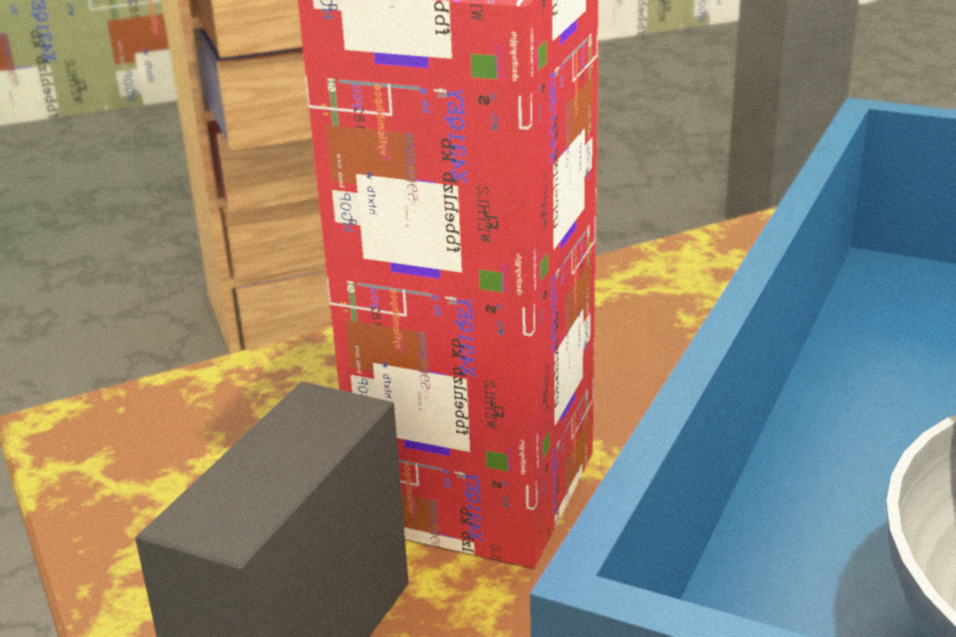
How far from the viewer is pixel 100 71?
2892 millimetres

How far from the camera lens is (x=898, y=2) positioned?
352.2 centimetres

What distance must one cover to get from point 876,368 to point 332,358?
9.11 inches

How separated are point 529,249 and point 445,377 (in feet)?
0.186

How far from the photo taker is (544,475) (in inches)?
15.98

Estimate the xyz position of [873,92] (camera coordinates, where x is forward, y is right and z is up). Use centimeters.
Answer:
(286.1, 92.3, 52.8)

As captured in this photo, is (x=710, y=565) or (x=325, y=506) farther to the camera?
(x=710, y=565)

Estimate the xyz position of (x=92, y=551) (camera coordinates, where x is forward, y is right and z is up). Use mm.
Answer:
(429, -135, -82)

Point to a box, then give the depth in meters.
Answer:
(286, 528), 0.325 meters

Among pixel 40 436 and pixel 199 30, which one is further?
pixel 199 30

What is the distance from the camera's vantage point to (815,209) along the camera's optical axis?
0.490 m

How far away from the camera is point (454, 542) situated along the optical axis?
42.0 centimetres

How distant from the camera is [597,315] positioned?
56.5 cm

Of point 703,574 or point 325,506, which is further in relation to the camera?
point 703,574

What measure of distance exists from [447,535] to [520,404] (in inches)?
2.56

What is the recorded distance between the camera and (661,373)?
0.518 meters

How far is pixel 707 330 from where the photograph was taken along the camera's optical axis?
399mm

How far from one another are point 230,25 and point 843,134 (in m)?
1.041
